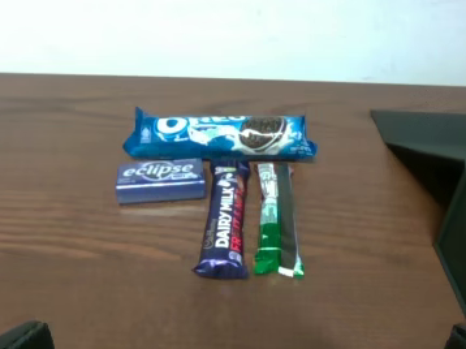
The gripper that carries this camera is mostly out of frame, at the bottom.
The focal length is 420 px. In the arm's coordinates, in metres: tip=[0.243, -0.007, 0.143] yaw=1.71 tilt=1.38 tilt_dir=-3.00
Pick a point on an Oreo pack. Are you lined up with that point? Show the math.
Oreo pack: at (219, 132)
Going straight down, the gripper lands: below the image
Offset right in the image ≈ -0.023 m
Offset up in the image ≈ 0.309 m
Image right, in the arm's axes = (cos(yaw), sin(yaw)) = (cos(1.71), sin(1.71)) = (-0.139, 0.990)
Image up, in the arm's axes = (-sin(yaw), cos(yaw)) = (-0.990, -0.139)
Move = offset right × image right + offset up × image up = -0.023 × (-0.139, 0.990) + 0.309 × (-0.990, -0.139) = (-0.303, -0.066) m
Goal = tip + move = (0.243, -0.007) + (-0.303, -0.066) = (-0.060, -0.073) m
Length of the move = √((-0.303)² + (-0.066)²) = 0.310 m
Lined up (within 0.02 m)? 0.310 ≥ 0.02, so no
